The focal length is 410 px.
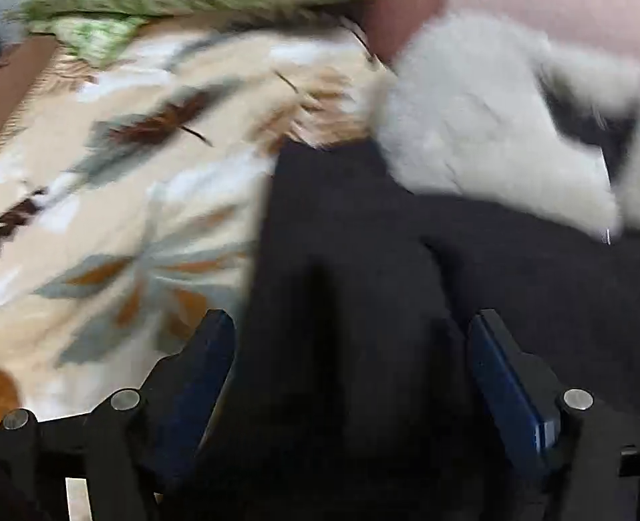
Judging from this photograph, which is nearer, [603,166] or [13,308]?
[13,308]

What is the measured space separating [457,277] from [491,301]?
0.060 ft

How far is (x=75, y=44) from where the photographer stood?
40.0 centimetres

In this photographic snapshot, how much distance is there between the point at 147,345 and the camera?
0.739 feet

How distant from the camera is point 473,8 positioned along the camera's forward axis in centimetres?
36.2

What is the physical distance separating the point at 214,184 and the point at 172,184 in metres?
0.03

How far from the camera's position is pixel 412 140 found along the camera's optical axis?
260mm

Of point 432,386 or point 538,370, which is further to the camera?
point 432,386

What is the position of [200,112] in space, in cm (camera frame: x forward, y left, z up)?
(34.7, 11.1, 13.2)

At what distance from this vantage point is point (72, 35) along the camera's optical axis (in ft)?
1.30

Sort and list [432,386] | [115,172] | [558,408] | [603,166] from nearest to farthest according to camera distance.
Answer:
[558,408] → [432,386] → [603,166] → [115,172]

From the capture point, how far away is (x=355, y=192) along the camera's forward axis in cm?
22.0

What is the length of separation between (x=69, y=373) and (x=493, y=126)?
307 mm

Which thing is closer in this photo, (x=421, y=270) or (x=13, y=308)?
(x=421, y=270)

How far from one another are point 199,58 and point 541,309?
1.301 feet

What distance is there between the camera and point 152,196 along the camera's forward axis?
0.957ft

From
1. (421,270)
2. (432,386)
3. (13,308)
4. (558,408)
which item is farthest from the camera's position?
(13,308)

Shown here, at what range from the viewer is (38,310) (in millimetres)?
224

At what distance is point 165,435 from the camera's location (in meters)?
0.07

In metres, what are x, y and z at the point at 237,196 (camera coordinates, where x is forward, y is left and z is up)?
(0.296, 0.061, 0.046)

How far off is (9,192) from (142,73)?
0.626ft

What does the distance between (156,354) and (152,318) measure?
0.03 meters

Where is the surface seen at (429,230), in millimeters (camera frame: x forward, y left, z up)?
(188, -51, 14)
